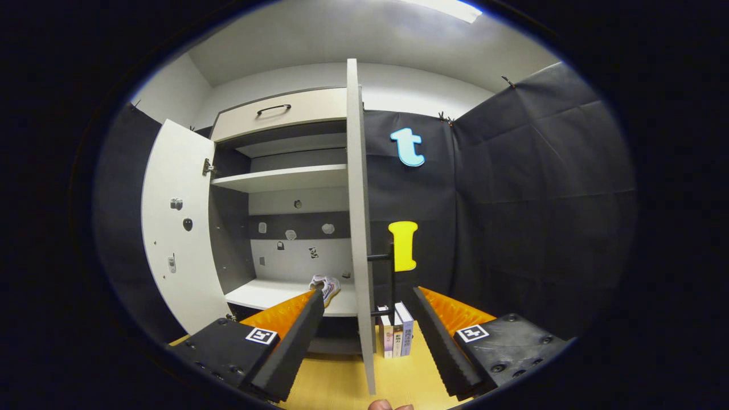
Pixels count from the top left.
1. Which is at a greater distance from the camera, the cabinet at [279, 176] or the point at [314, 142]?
The point at [314, 142].
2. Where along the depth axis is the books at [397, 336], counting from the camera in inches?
Roughly 19.0 in.
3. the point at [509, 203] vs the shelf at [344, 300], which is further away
The point at [509, 203].
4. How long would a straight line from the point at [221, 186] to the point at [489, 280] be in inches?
Roughly 50.5 in.
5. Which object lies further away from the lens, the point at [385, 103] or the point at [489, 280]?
The point at [385, 103].
